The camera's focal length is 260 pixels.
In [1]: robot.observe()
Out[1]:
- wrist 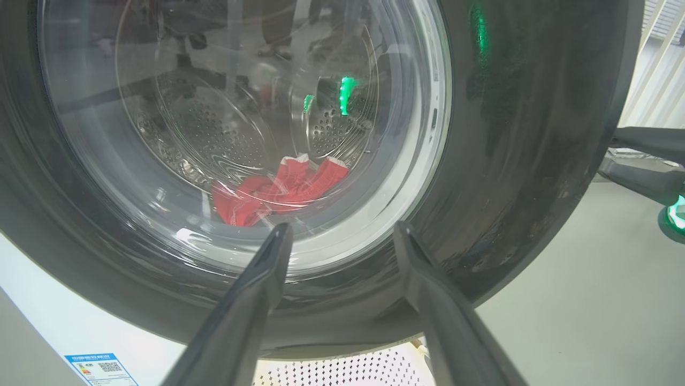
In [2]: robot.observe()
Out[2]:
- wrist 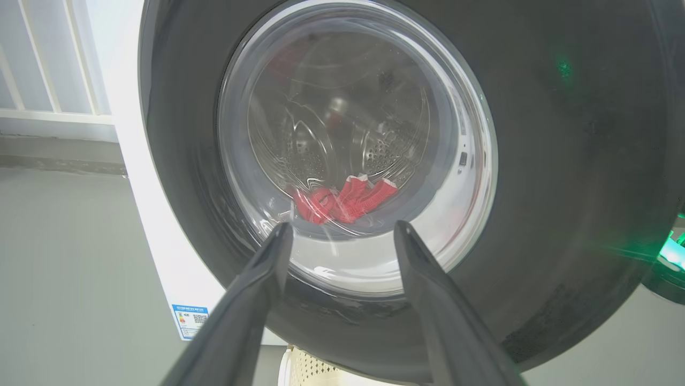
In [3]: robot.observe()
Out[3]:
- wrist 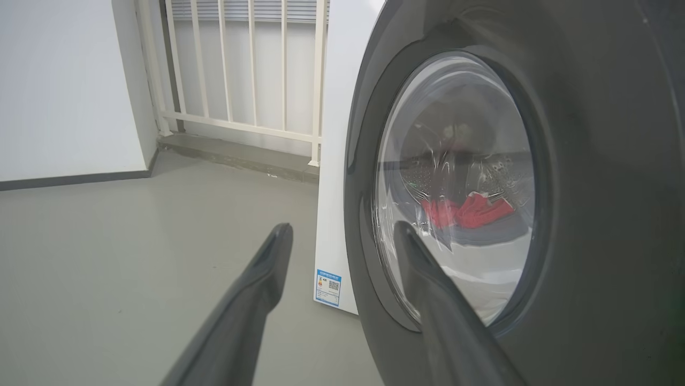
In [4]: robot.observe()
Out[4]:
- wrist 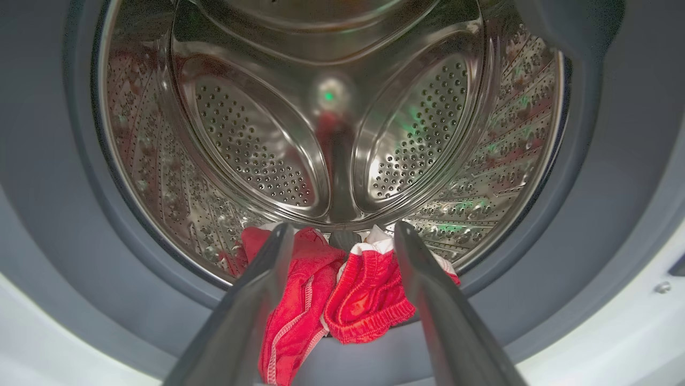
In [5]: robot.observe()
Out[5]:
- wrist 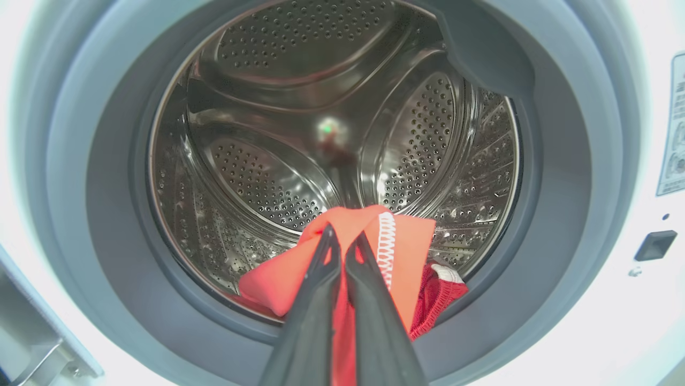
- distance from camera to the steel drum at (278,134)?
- About 0.435 meters.
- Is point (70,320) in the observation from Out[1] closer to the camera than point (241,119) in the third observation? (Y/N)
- Y.
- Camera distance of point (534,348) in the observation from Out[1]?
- About 0.525 meters.
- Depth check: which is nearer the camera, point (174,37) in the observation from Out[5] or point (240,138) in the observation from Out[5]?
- Point (174,37) in the observation from Out[5].
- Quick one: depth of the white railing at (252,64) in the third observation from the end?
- About 1.133 meters.
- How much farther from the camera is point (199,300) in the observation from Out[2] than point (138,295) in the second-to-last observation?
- 0.316 meters.
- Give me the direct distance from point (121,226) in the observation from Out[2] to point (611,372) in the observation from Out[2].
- About 1.434 meters.
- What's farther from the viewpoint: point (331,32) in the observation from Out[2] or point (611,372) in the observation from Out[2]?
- Point (611,372) in the observation from Out[2].
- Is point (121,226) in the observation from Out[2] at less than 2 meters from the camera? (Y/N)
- Y.
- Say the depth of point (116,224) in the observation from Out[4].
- About 0.155 meters.
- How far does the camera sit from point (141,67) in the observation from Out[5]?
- About 0.093 meters.
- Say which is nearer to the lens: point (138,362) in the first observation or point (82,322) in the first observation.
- Point (82,322) in the first observation.
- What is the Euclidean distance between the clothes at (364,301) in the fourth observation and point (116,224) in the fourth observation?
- About 0.188 meters.
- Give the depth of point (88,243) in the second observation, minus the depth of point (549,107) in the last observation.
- 0.644 meters.
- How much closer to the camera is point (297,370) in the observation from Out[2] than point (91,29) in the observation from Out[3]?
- 0.598 meters.
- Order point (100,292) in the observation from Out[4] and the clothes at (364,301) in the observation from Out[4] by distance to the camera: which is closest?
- Point (100,292) in the observation from Out[4].
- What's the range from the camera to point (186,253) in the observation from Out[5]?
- About 0.231 meters.
